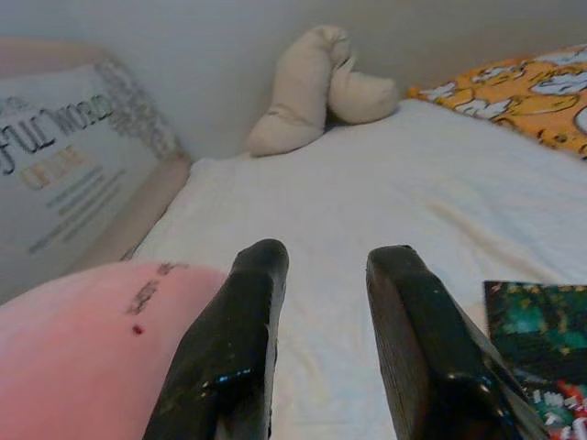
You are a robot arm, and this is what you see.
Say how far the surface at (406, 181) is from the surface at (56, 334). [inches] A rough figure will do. 23
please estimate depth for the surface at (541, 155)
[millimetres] 606
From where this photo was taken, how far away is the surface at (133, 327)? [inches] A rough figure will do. 12
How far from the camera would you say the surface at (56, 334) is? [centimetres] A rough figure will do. 30
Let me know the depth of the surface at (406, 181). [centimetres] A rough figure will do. 68
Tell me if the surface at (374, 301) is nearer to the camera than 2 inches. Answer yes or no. no
